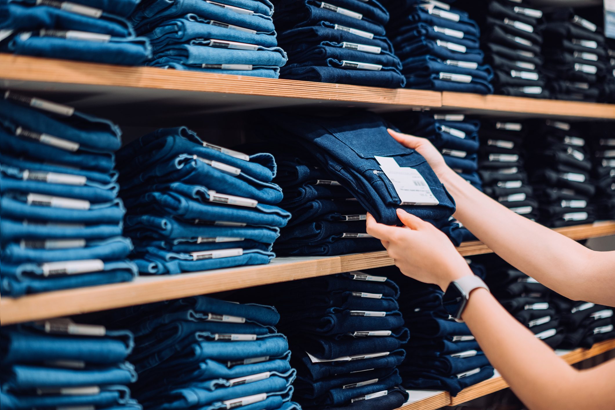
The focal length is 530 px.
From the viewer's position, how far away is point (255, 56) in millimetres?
1129

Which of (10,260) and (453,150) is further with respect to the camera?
(453,150)

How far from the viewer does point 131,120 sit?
1.37 meters

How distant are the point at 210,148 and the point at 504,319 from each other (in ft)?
2.15

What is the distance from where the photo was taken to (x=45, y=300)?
806 mm

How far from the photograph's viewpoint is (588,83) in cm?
205

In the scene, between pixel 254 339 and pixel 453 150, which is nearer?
pixel 254 339

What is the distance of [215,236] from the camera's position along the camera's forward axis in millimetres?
1081

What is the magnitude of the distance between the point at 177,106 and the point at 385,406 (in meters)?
0.89

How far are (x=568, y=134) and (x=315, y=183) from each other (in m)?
1.26

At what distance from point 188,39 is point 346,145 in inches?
16.7

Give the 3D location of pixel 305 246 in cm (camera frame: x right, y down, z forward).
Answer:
(0, 10, 128)

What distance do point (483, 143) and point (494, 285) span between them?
0.50m

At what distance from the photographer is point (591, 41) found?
6.77 ft

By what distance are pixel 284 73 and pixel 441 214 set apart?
1.71 ft

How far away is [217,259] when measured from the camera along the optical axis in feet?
3.53

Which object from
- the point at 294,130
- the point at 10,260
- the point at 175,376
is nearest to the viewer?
the point at 10,260

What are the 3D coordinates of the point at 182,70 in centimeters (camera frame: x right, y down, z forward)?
(-24, -26, 101)

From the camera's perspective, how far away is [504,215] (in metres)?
1.45

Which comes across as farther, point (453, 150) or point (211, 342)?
point (453, 150)

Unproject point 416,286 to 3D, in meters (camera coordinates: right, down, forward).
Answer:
(0.33, 0.24, 1.59)

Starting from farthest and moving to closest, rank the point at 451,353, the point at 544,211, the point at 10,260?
1. the point at 544,211
2. the point at 451,353
3. the point at 10,260

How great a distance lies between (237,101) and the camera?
1192mm
